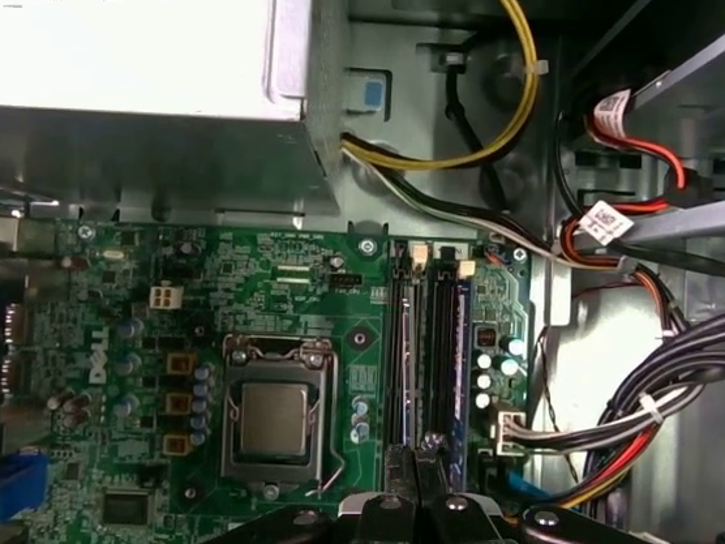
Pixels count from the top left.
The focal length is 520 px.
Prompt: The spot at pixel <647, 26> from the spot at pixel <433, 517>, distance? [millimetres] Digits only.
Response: 181

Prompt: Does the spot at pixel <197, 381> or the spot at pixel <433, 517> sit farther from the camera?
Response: spot at pixel <197, 381>

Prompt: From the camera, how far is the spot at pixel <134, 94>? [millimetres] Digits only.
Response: 105

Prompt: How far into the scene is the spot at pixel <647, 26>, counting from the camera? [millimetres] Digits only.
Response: 180

